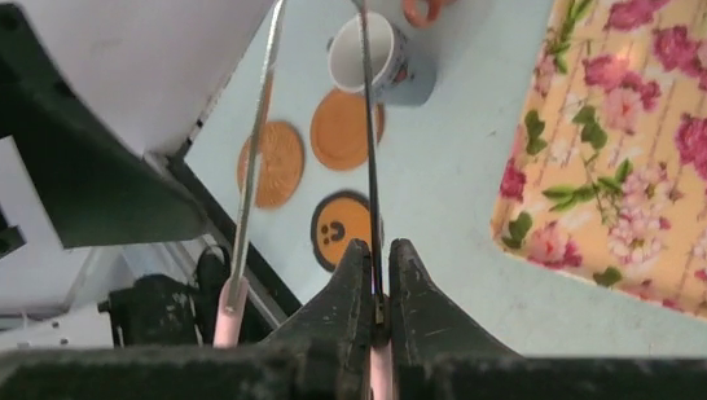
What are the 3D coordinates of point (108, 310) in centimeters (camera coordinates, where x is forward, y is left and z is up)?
(49.6, 21.2, -9.5)

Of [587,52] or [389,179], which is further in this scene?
[389,179]

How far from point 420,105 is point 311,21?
19.2 cm

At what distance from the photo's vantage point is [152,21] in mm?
681

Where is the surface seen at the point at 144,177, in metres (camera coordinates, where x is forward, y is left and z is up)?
(0.210, 0.077, 0.008)

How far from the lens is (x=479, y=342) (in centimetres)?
7.9

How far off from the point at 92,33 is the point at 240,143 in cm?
20.8

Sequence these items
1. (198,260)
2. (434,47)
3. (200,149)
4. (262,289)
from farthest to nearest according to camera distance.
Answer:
(200,149) → (198,260) → (262,289) → (434,47)

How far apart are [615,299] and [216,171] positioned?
0.47 metres

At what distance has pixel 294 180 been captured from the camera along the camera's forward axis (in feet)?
1.97

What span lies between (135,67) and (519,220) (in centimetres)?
51.6

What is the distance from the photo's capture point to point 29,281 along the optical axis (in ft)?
2.63

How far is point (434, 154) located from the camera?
19.83 inches

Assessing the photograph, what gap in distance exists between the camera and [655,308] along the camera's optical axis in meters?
0.38

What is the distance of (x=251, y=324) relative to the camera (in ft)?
1.95

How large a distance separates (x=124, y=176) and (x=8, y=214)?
0.62m

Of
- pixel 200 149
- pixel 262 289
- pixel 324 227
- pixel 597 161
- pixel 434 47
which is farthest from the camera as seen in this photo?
pixel 200 149

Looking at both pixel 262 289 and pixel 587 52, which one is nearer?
pixel 587 52

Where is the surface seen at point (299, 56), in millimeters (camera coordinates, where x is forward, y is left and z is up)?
(630, 60, 163)

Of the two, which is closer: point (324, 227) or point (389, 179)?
point (389, 179)

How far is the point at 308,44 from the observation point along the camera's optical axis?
2.047 ft

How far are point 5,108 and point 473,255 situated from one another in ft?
1.15

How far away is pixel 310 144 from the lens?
593mm
